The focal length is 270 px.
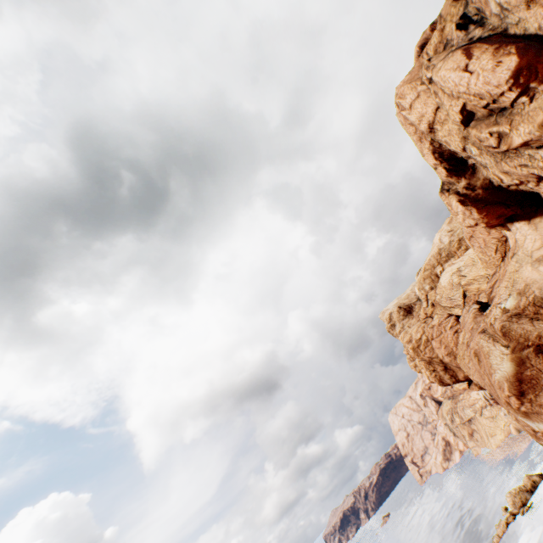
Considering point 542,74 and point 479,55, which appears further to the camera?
point 479,55

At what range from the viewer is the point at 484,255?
48594mm

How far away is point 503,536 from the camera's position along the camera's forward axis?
2093 inches

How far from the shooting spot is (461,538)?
65688 mm

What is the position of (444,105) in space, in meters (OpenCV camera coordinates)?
(8.34, -8.01, 13.11)

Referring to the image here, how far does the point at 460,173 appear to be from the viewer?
16.4 m

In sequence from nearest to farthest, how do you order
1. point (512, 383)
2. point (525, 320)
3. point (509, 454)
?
1. point (525, 320)
2. point (512, 383)
3. point (509, 454)

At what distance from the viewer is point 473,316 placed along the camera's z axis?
22281 millimetres

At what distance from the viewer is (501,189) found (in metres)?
15.8

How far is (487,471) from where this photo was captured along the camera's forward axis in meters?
78.8

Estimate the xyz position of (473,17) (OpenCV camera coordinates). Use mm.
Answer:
(9074, -11443, 12227)

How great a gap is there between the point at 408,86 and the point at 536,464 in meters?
87.0

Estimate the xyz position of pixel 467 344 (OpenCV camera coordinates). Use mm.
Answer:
(15950, 5960, 22047)

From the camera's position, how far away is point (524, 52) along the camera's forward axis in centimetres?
950

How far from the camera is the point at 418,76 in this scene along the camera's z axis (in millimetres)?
15047

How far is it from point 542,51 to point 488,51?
1606 mm

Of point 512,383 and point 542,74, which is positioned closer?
point 542,74

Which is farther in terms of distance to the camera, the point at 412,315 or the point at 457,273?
the point at 412,315

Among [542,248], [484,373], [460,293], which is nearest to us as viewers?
[542,248]

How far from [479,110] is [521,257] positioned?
940 cm

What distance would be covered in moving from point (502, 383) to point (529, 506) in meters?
61.6

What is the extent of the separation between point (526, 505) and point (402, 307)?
43.8m

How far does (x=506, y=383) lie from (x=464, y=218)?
11.5 m
